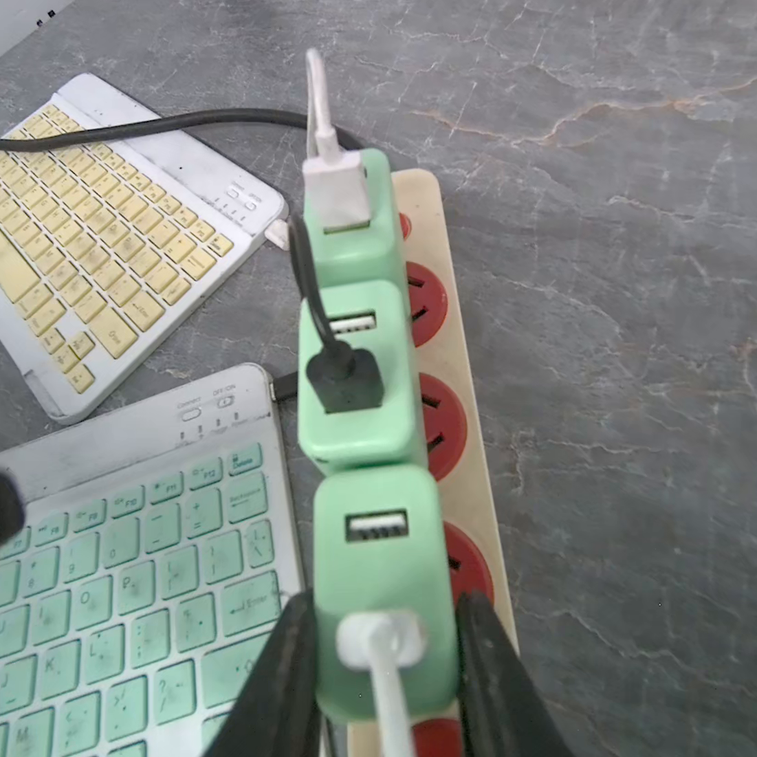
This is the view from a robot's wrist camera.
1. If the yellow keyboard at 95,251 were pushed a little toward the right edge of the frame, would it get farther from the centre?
no
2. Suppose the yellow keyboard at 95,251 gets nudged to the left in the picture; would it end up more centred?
no
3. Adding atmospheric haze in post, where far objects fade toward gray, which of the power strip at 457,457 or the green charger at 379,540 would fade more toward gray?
the power strip
